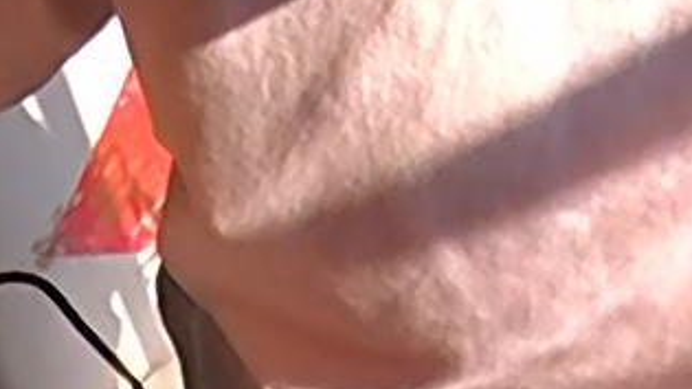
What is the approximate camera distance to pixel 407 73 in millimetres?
280

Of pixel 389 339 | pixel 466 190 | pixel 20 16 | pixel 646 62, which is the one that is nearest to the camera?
pixel 646 62

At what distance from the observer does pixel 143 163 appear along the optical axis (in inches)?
46.41

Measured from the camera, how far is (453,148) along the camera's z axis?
0.28 meters

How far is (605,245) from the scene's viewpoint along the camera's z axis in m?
0.28

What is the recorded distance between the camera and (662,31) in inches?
10.01

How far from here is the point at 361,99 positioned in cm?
28.8

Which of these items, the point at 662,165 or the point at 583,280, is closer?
the point at 662,165

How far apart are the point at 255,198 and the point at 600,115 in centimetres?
9.3

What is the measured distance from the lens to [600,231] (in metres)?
0.28

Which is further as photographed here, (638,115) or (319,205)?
(319,205)

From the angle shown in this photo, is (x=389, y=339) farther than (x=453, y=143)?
Yes

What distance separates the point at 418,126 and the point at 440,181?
1.4 cm

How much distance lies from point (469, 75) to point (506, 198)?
0.094 ft

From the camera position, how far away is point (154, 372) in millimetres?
1398

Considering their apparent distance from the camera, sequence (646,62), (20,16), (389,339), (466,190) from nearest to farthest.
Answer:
1. (646,62)
2. (466,190)
3. (389,339)
4. (20,16)

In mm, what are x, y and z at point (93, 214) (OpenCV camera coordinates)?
(-224, 18, 1156)

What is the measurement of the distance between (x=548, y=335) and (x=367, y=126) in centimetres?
6.8

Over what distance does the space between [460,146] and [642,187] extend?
40 mm

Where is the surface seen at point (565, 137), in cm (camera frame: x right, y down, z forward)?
(4.6, -1.2, 26.9)

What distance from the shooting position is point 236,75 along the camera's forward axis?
307 mm

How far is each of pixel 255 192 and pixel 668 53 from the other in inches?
4.32

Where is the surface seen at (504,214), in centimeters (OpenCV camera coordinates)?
(3.5, 0.4, 28.4)
